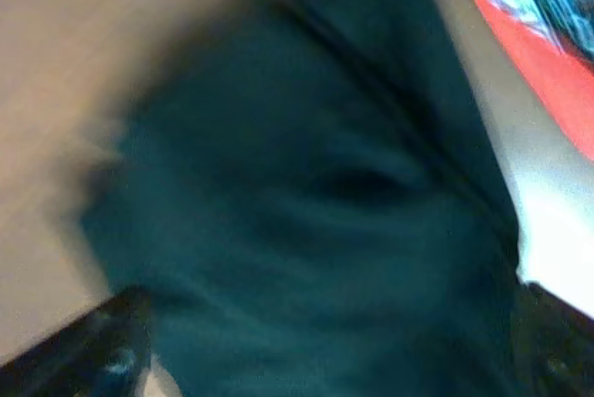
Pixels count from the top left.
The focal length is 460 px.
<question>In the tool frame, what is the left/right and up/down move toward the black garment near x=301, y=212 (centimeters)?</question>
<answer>The gripper should go 1.4 cm to the left and 5.5 cm down.</answer>
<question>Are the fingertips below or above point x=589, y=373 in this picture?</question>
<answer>In the picture, the fingertips are above point x=589, y=373.</answer>
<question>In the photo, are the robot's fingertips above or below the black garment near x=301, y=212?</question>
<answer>In the photo, the robot's fingertips are below the black garment near x=301, y=212.</answer>
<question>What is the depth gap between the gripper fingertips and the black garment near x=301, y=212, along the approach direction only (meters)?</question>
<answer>Something like 0.130 m.</answer>
